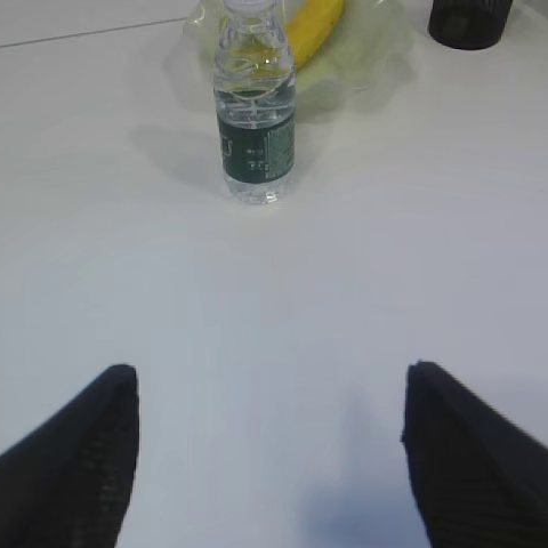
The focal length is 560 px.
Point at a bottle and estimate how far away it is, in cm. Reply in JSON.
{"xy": [254, 57], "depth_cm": 36.9}
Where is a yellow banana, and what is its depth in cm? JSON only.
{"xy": [314, 22], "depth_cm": 56.3}
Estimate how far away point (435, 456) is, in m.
0.10
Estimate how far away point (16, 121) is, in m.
0.55
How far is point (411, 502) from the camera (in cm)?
32.0
